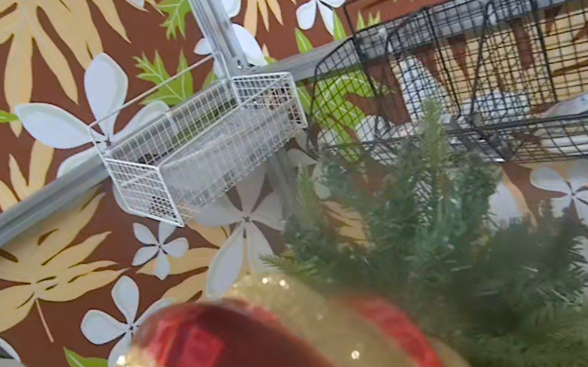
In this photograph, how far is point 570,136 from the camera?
43.0 centimetres

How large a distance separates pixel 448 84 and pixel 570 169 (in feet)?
0.550

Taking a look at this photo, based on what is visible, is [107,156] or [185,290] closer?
[107,156]

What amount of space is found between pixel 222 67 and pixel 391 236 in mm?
641

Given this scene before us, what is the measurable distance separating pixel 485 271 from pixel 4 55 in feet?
2.117

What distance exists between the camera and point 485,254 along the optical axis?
0.304 metres

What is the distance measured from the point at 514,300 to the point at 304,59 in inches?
20.89

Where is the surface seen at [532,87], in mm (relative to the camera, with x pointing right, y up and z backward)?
(259, 94, -573)

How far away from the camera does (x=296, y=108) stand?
2.577ft

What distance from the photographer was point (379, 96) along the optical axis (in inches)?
28.01

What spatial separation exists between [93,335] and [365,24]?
0.559m

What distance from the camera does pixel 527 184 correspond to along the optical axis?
0.641m

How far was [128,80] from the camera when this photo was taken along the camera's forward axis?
2.554 feet

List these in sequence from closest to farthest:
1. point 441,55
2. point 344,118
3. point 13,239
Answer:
point 441,55
point 13,239
point 344,118

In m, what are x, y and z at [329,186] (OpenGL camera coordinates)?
(0.021, -0.003, -0.309)

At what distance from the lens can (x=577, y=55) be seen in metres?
0.531

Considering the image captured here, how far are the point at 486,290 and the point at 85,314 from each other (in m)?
0.603

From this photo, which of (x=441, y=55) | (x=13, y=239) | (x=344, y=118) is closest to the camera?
(x=441, y=55)

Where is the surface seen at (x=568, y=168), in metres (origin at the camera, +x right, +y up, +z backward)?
(0.316, 0.013, -0.597)

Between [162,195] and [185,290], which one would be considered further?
[185,290]

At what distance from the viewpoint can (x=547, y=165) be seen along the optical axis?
615 mm

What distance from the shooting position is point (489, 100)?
61.3 cm

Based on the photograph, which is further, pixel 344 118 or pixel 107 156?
pixel 344 118
